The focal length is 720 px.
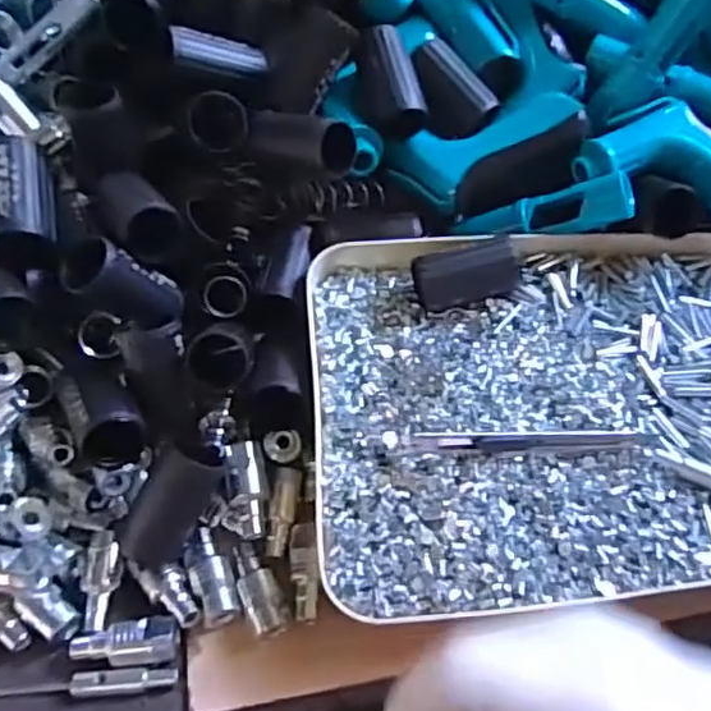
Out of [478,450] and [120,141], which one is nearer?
[478,450]

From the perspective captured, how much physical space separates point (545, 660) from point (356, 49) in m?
0.374

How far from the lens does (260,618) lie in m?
0.370

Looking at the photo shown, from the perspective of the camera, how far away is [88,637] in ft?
1.226

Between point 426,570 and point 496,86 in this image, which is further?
point 496,86

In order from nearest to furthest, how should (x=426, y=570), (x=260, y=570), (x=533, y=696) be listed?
(x=533, y=696)
(x=426, y=570)
(x=260, y=570)

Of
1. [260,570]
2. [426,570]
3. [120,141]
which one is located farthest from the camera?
[120,141]

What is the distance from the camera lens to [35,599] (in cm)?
37.7

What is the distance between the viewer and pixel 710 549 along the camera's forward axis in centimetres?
35.9

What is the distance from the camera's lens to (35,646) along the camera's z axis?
382 millimetres

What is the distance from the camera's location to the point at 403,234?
45.0cm

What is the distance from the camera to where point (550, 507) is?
1.200ft

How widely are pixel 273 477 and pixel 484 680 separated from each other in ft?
0.703

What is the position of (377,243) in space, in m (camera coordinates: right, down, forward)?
(0.014, -0.068, 0.442)

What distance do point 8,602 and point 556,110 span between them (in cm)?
42.7

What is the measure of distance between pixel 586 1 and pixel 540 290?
0.207 meters

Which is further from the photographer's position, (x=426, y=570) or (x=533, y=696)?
(x=426, y=570)

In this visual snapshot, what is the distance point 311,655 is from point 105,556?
0.124 meters

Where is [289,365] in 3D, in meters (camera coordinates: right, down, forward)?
(-0.036, 0.006, 0.404)

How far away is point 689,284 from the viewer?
0.467 meters

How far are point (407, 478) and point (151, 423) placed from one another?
145mm

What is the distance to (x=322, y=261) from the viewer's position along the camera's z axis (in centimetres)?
43.9

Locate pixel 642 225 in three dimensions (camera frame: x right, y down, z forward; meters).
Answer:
(0.178, -0.080, 0.439)
